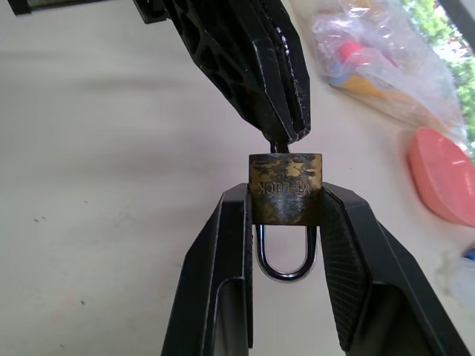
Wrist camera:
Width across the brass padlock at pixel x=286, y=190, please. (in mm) 23 mm or so.
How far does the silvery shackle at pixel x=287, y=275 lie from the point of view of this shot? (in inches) It's about 4.1 in away.
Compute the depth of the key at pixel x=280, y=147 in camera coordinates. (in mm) 109 mm, roughly.
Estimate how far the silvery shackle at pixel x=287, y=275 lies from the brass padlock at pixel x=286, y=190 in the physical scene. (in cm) I get 3.2 cm.
